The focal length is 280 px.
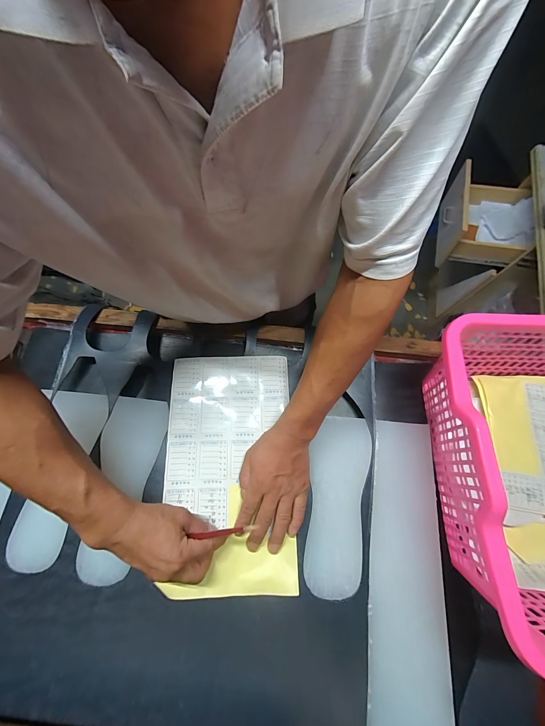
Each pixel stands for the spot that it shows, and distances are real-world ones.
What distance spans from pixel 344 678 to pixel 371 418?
34.1cm

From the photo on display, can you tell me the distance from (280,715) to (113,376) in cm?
53.1

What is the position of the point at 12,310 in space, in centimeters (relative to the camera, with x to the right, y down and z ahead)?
(-26.2, -5.3, 28.5)

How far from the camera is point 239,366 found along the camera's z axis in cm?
49.7

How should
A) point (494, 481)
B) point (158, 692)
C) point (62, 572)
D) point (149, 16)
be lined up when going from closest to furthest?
point (149, 16)
point (494, 481)
point (158, 692)
point (62, 572)

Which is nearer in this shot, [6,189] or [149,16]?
[149,16]

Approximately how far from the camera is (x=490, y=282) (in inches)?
41.61

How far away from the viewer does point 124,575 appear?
403mm

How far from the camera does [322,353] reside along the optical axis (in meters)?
0.36

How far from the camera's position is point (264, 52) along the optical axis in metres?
0.15

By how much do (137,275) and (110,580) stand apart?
0.42 metres

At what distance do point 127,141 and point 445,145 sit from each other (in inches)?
9.10

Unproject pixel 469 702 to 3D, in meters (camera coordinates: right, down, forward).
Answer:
(0.261, 0.450, 0.375)

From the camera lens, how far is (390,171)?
0.23 m

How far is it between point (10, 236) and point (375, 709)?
64.2 cm

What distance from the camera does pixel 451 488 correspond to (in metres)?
0.41

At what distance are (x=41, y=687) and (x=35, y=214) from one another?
0.57 meters

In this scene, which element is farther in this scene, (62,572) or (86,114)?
(62,572)

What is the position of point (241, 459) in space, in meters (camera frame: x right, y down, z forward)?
(-0.050, 0.153, 0.449)

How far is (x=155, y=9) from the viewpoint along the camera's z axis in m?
0.14

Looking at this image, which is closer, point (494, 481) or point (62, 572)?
point (494, 481)

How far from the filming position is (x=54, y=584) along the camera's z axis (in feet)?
1.32

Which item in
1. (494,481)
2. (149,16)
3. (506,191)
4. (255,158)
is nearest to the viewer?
(149,16)
